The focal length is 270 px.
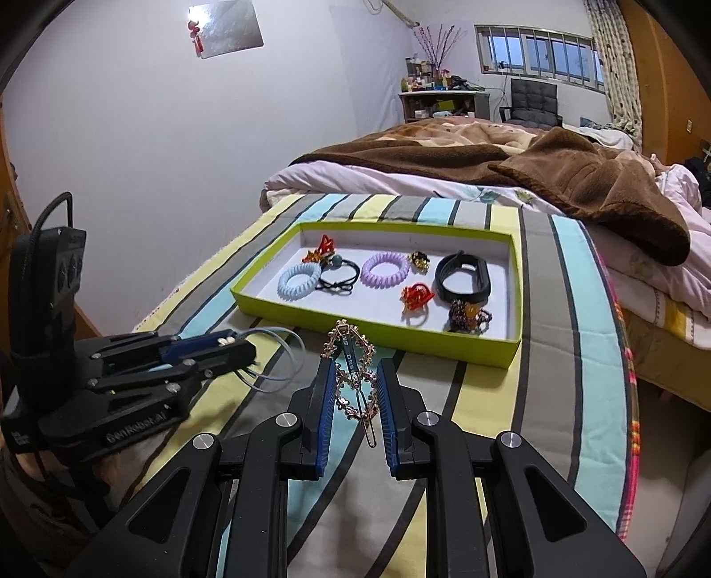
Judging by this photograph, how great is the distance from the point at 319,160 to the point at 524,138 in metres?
0.78

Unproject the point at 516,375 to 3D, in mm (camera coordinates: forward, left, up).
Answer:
(179, -126, -60)

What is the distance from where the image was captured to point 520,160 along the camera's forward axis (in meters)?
0.53

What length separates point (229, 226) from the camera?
52.51 inches

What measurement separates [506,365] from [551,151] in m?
0.69

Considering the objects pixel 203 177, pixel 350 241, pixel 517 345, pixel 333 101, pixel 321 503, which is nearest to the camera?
pixel 321 503

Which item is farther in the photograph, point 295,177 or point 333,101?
point 333,101

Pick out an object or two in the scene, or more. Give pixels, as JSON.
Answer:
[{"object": "gold chain-edged hair clip", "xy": [353, 369]}]

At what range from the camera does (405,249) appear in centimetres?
32.7

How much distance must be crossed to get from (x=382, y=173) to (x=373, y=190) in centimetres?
5.7

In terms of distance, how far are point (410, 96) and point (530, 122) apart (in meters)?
1.12

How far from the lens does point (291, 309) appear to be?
0.24 meters

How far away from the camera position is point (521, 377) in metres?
0.18

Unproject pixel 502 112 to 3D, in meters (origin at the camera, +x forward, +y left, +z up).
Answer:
(1.598, -1.212, 1.515)

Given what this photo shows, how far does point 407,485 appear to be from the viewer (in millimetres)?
141

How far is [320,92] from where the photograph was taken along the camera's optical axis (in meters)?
1.41

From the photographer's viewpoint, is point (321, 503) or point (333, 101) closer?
point (321, 503)

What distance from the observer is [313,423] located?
3.12 inches
